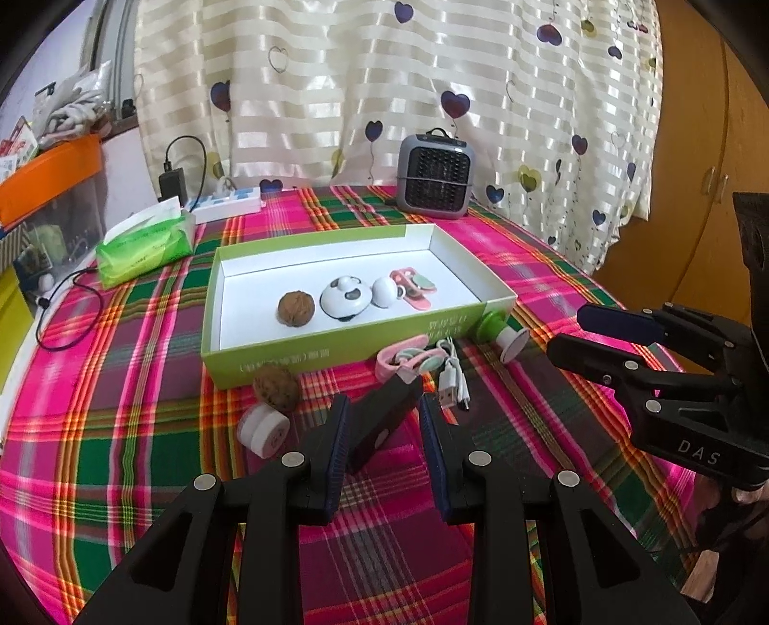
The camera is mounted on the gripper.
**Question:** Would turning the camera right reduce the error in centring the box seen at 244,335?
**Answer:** no

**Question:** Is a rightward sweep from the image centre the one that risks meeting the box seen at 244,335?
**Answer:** no

